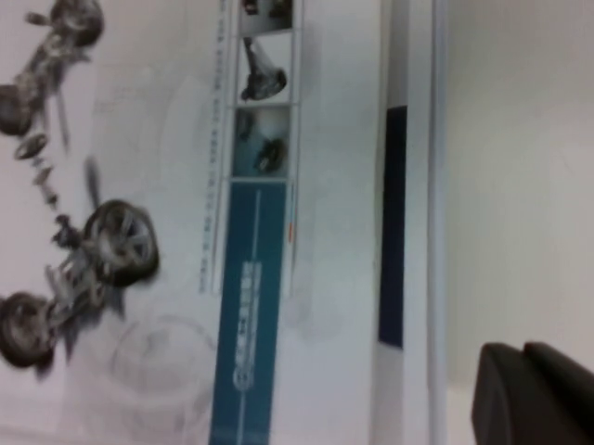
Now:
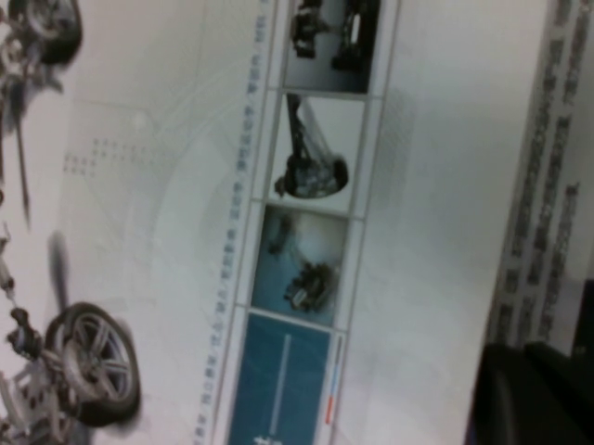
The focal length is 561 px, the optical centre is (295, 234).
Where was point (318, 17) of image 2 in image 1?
out of view
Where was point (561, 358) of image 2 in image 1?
on the gripper
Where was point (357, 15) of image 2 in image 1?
out of view
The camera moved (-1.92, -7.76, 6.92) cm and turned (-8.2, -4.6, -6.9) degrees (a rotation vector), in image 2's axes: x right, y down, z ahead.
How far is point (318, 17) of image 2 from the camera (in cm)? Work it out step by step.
In image 1: out of view, so can't triangulate
Depth ≈ 12.7 cm
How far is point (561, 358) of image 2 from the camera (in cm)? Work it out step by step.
In image 1: it moves with the camera, so can't triangulate
Depth ≈ 10.6 cm
